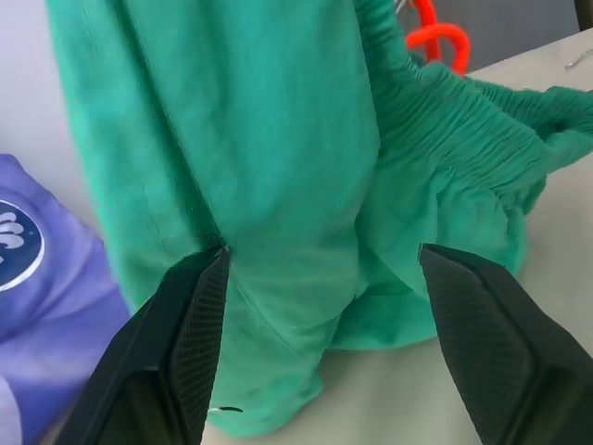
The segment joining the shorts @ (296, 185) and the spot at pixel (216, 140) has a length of 0.023 metres.
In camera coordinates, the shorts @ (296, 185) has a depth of 0.095 metres.
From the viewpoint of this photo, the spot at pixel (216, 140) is 0.092 metres away.
